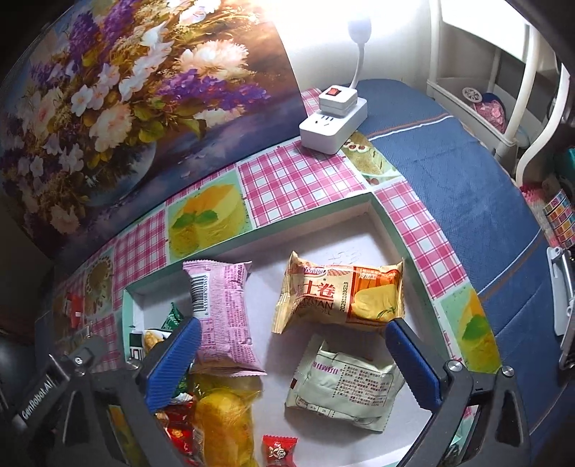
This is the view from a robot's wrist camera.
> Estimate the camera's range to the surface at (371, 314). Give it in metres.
0.134 metres
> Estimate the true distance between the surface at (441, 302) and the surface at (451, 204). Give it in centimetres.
10.8 centimetres
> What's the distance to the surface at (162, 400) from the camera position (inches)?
2.4 inches
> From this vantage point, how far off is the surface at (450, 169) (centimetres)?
20.3 centimetres
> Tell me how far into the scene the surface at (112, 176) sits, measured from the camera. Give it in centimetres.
22.6 centimetres
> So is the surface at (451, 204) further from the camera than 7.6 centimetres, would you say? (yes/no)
yes
